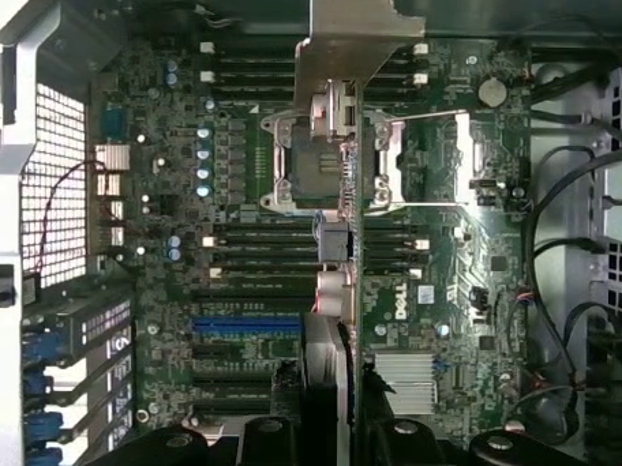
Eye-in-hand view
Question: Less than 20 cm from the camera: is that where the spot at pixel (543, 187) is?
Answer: Nope.

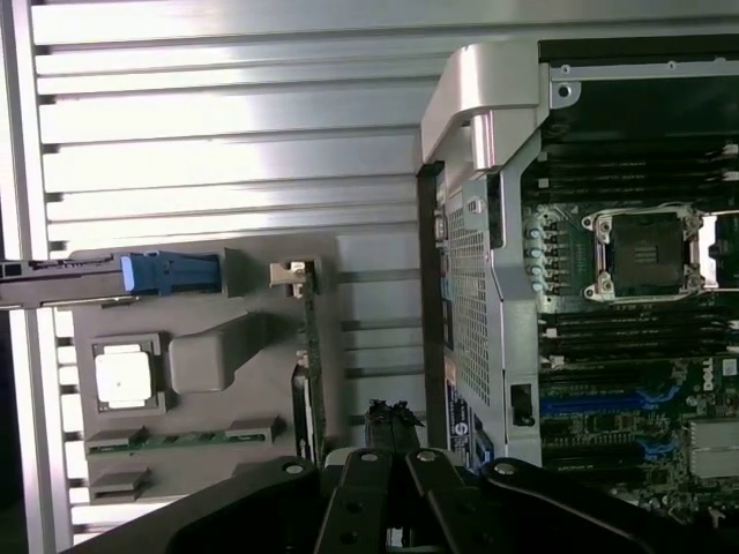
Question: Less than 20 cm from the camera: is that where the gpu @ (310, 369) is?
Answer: Nope.

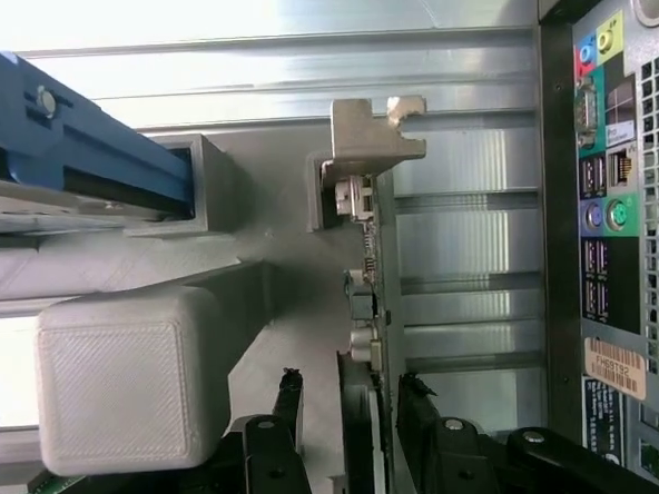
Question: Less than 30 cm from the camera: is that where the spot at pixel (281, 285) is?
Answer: Yep.

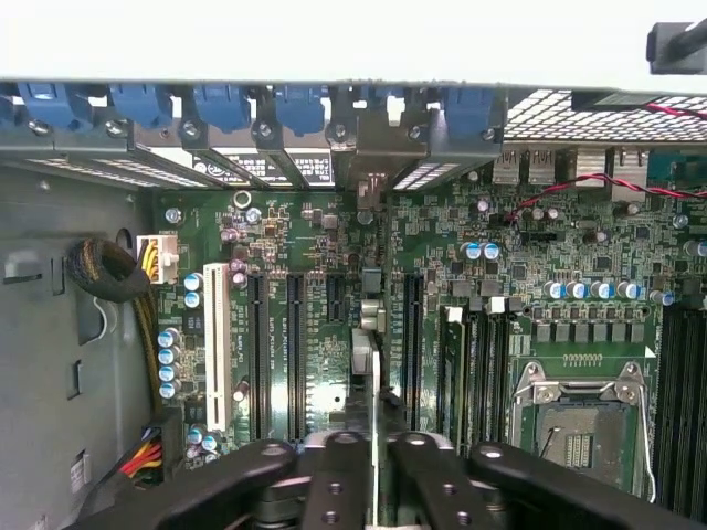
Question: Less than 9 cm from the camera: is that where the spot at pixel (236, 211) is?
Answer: Nope.

